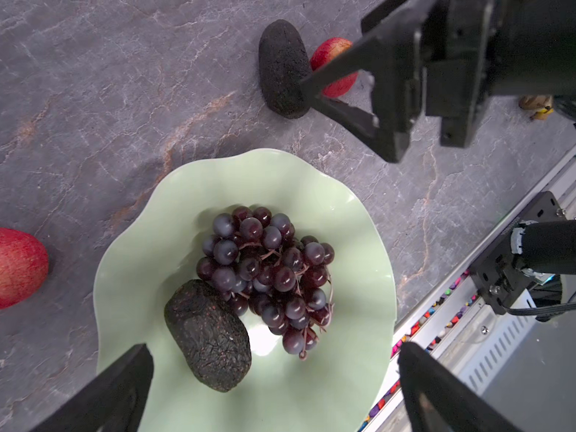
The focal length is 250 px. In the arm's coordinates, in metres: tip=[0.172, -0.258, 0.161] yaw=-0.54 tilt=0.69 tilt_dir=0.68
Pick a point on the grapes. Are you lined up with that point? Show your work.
Grapes: at (267, 276)
Spot straight below the gripper: (229, 312)
Gap right in the image ≈ 0.028 m
Gap up in the image ≈ 0.025 m
Image right, in the arm's axes = (cos(yaw), sin(yaw)) = (cos(-0.54), sin(-0.54)) = (0.858, -0.514)
Image up, in the arm's axes = (-sin(yaw), cos(yaw)) = (0.514, 0.858)
Move = gap right × image right + gap up × image up = 0.028 × (0.858, -0.514) + 0.025 × (0.514, 0.858) = (0.037, 0.007) m
New position = tip + move = (0.172, -0.258) + (0.037, 0.007) = (0.209, -0.251) m
Length of the move = √(0.037² + 0.007²) = 0.038 m
Lined up (within 0.02 m)? 0.038 ≥ 0.02, so no
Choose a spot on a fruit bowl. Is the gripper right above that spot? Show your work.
Fruit bowl: at (352, 214)
Spot straight below the gripper: (229, 312)
Gap right in the image ≈ 0.105 m
Gap up in the image ≈ 0.074 m
Image right, in the arm's axes = (cos(yaw), sin(yaw)) = (cos(-0.54), sin(-0.54)) = (0.858, -0.514)
Image up, in the arm's axes = (-sin(yaw), cos(yaw)) = (0.514, 0.858)
Move = gap right × image right + gap up × image up = 0.105 × (0.858, -0.514) + 0.074 × (0.514, 0.858) = (0.128, 0.010) m
New position = tip + move = (0.172, -0.258) + (0.128, 0.010) = (0.300, -0.248) m
Length of the move = √(0.128² + 0.010²) = 0.128 m
Lined up (within 0.02 m)? 0.128 ≥ 0.02, so no
